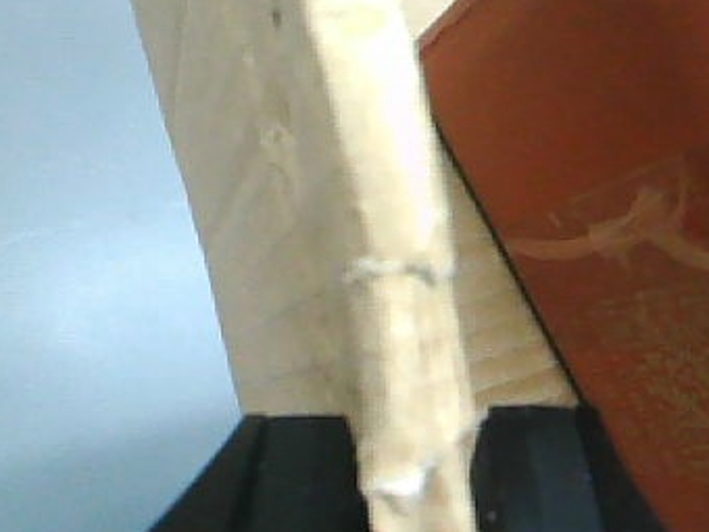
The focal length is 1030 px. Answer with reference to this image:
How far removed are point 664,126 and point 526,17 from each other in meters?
0.04

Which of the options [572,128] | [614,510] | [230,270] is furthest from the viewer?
[572,128]

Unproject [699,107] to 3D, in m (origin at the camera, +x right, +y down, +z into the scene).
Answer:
(0.066, -0.030, 0.193)

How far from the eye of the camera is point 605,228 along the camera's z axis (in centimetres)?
23.5

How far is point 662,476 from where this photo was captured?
26.8cm

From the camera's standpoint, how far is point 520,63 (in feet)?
0.77

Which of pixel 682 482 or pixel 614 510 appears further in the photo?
pixel 682 482

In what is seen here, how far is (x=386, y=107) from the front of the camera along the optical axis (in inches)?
3.75

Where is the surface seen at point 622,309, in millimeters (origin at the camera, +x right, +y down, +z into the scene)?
(63, 10, 243)

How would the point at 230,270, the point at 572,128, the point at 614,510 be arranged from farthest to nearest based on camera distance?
the point at 572,128, the point at 230,270, the point at 614,510

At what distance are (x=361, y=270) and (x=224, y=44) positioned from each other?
4.6 centimetres

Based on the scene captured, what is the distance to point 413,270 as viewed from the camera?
0.10 meters

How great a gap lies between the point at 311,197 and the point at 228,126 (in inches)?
1.44

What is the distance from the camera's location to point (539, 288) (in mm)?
272

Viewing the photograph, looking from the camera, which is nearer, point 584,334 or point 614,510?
point 614,510

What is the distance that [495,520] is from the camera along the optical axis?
0.09 meters

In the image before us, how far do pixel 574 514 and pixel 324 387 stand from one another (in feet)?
0.12

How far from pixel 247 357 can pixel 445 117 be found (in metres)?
0.12

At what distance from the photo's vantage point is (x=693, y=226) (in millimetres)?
212

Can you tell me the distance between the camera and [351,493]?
0.308 feet

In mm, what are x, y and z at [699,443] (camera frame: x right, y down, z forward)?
(82, 42, 247)
